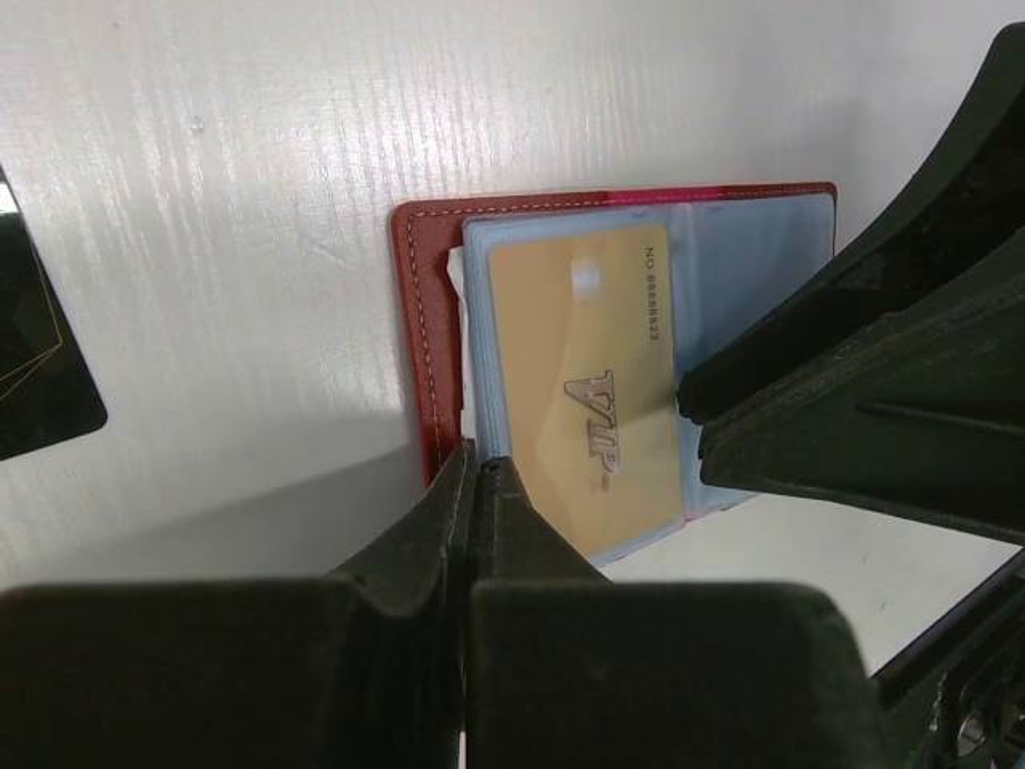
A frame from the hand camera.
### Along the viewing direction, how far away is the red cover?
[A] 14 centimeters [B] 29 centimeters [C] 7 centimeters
A

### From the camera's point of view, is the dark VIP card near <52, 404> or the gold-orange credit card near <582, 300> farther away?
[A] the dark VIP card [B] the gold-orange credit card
B

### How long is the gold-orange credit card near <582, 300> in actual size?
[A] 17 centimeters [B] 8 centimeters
B

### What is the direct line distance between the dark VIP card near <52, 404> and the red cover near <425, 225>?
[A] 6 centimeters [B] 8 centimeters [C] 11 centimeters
B

